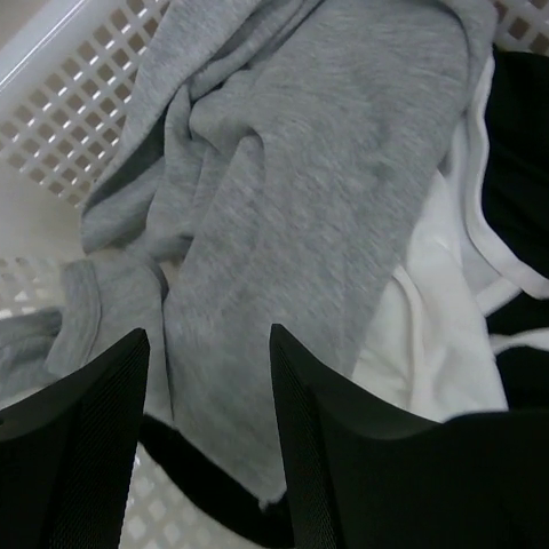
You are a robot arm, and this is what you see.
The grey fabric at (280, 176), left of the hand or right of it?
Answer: I'm going with right.
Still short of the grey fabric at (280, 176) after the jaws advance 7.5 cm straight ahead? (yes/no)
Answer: No.
